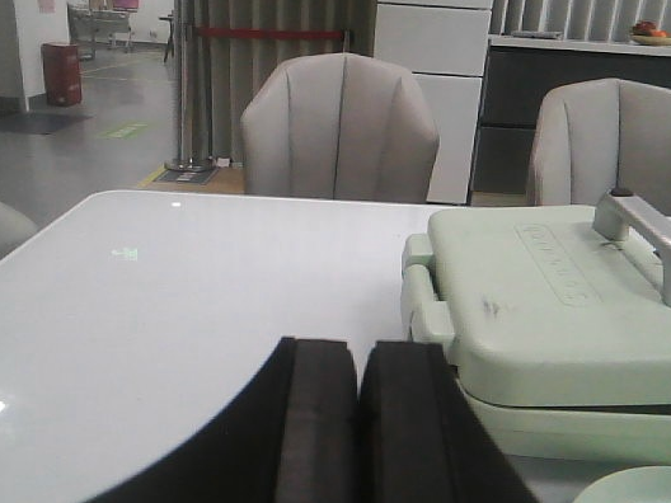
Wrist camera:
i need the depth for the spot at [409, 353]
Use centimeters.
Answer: 10.9 cm
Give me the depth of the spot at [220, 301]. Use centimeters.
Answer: 60.6 cm
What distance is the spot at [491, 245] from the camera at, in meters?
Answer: 0.475 m
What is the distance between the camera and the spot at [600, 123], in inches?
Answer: 52.6 in
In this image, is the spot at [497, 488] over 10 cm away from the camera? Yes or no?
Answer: No
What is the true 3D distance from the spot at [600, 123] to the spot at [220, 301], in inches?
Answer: 41.5 in
